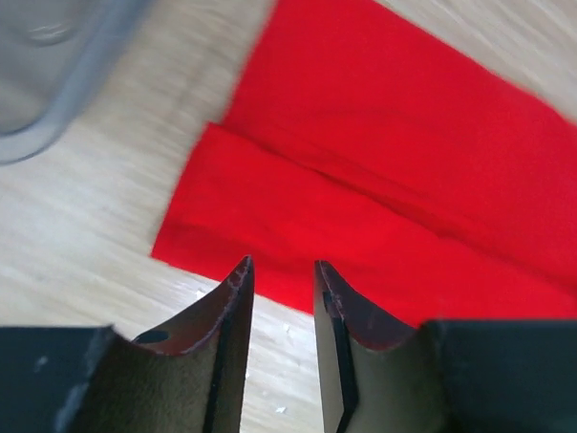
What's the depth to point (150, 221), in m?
0.28 m
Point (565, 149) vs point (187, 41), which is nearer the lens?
Point (187, 41)
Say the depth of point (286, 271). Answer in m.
0.29 m
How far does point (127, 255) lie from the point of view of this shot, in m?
0.28 m
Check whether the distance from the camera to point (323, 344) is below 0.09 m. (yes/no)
No
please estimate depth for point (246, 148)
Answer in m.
0.28 m
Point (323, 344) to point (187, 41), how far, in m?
0.23 m
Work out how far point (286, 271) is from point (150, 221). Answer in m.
0.11 m
